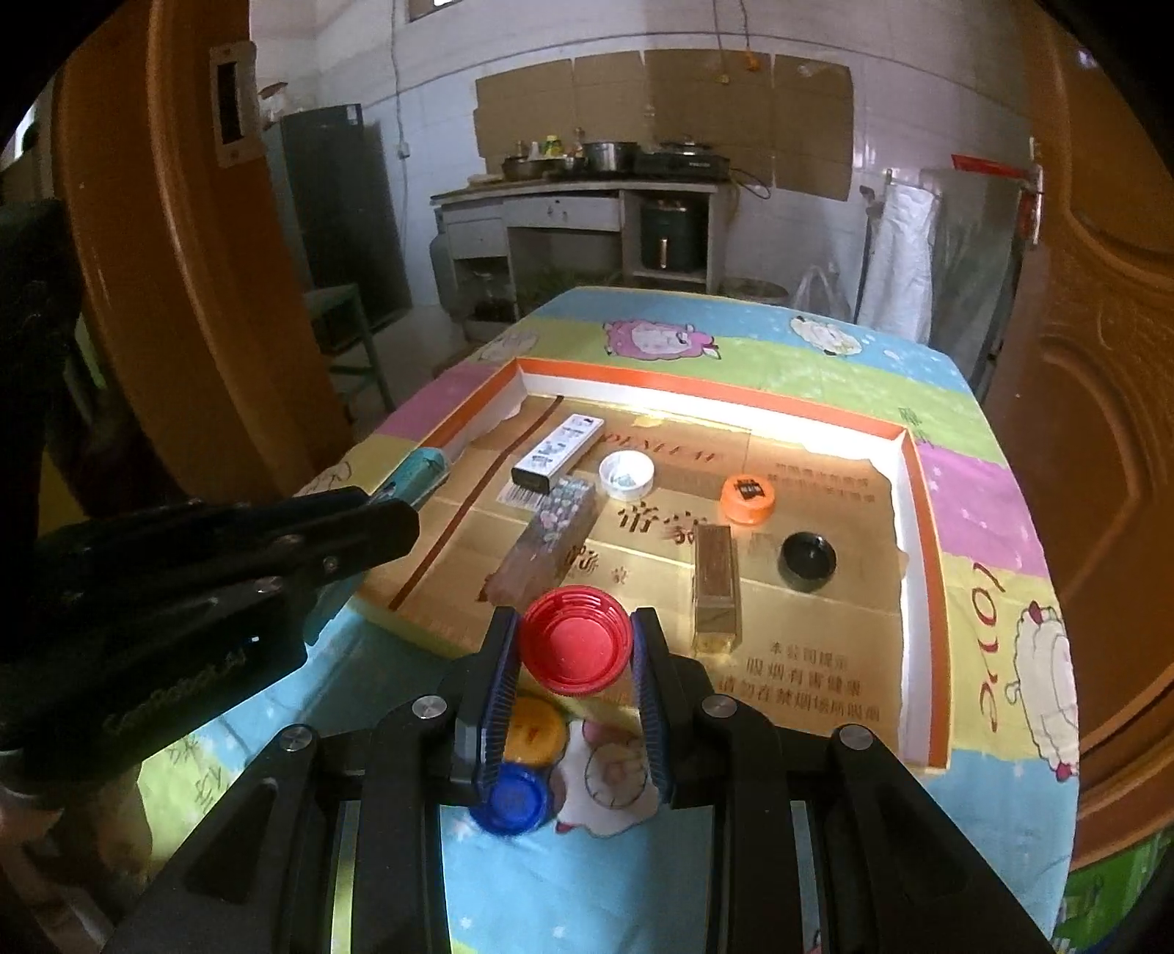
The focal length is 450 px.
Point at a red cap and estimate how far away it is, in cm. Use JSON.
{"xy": [577, 634], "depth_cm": 12.5}
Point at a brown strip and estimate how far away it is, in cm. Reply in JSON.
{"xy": [405, 591], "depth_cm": 22.5}
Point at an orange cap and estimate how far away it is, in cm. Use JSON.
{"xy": [748, 498], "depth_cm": 22.8}
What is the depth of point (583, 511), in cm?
23.5
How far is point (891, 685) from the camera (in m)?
0.158
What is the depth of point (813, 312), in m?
1.065
